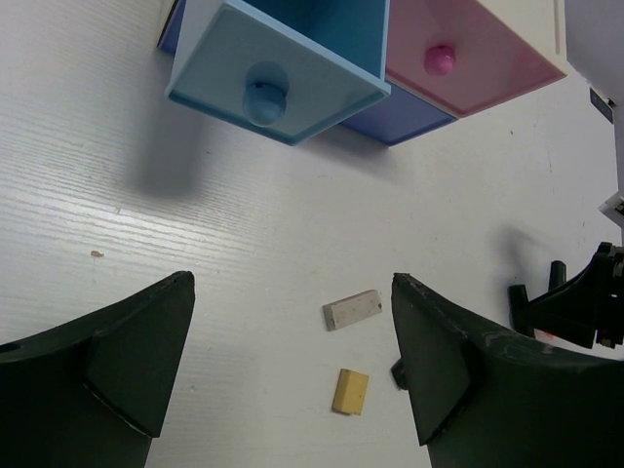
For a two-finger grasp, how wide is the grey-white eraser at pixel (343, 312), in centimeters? 2.1 centimeters
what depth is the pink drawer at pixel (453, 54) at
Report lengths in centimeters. 23.7 centimeters
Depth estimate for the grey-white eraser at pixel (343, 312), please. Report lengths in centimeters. 31.5 centimeters
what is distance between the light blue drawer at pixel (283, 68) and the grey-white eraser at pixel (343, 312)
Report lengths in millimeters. 213 millimeters
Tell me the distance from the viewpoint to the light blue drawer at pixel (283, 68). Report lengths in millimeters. 150 millimeters
